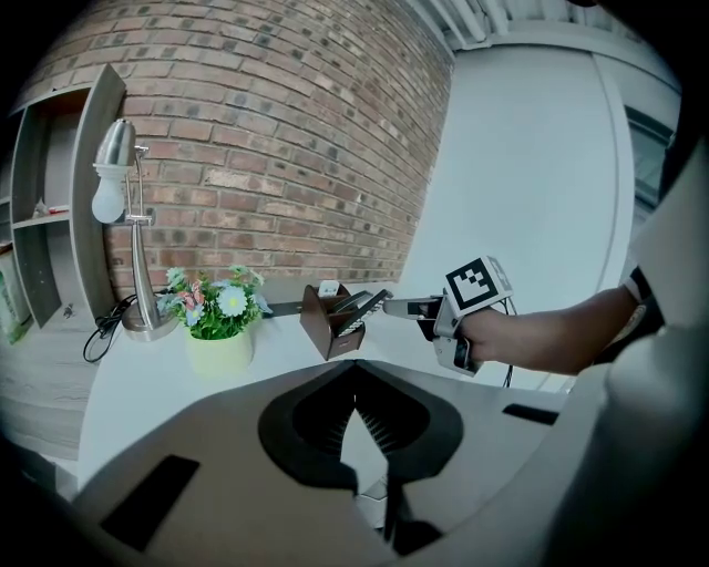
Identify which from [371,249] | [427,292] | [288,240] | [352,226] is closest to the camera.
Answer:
[288,240]

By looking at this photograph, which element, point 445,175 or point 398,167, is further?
point 445,175

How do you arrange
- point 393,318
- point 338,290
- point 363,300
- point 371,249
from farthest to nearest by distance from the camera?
point 371,249 → point 393,318 → point 338,290 → point 363,300

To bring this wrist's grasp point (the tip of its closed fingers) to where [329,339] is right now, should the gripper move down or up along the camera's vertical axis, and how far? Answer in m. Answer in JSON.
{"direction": "down", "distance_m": 0.070}

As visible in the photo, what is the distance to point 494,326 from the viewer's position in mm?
171

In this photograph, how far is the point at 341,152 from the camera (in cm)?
52.9

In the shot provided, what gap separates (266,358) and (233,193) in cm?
45.2

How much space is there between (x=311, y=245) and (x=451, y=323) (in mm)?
551

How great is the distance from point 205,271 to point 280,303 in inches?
10.74

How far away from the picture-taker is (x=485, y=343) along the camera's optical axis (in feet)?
0.594

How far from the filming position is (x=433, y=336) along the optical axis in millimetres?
253

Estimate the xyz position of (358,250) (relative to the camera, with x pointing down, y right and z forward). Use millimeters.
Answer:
(-145, 31, 795)

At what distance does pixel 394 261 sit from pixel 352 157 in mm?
643

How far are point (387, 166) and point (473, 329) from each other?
773 millimetres

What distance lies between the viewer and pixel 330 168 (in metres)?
0.537

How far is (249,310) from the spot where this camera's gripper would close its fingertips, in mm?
237

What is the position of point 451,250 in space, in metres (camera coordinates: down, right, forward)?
(-0.178, 0.588, 0.895)

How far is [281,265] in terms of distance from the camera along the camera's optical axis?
0.583 meters

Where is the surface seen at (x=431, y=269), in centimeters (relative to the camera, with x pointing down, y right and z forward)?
(-7.1, 50.1, 99.2)

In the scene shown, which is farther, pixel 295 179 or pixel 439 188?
pixel 439 188

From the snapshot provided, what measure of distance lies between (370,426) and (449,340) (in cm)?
18.1

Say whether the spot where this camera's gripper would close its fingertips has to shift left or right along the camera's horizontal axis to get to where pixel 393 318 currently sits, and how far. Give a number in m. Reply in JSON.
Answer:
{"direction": "right", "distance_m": 0.154}

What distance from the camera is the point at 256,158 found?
1.258ft

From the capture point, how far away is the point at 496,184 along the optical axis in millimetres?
665

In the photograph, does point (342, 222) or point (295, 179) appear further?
point (342, 222)

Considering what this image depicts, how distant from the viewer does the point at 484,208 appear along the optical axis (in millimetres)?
735

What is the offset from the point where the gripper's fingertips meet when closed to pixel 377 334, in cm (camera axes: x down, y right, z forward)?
(11.5, 7.1, 39.1)
